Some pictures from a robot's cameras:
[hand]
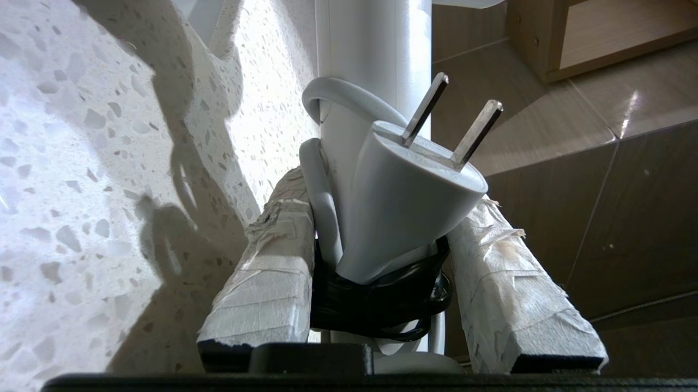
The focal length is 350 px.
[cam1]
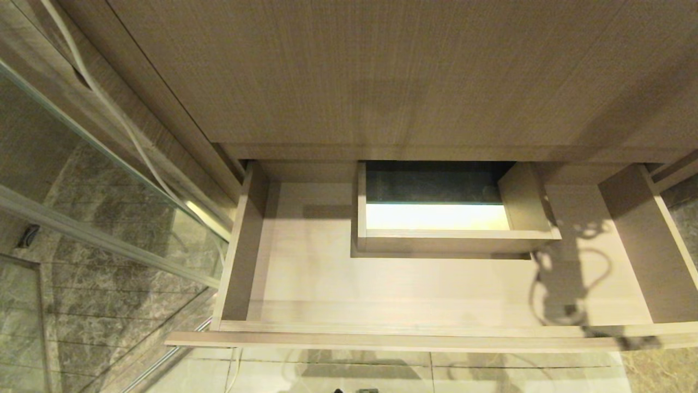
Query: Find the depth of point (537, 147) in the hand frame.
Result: roughly 389 millimetres
